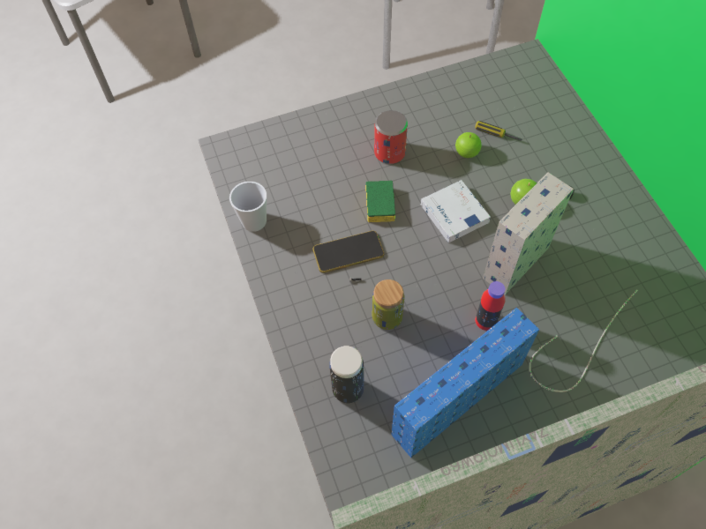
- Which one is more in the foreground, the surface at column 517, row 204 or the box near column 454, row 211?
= surface at column 517, row 204
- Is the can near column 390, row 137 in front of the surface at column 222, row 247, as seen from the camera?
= yes
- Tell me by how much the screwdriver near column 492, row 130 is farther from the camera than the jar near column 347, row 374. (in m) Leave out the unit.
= 0.44
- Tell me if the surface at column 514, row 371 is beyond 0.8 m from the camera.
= yes
